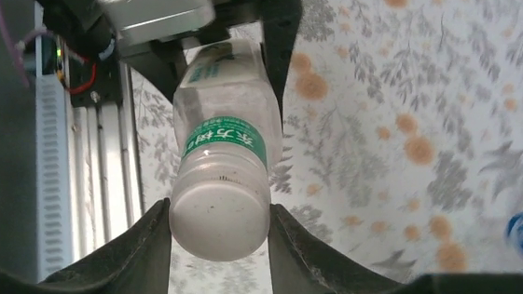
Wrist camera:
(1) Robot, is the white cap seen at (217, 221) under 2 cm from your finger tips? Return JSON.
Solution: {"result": true}
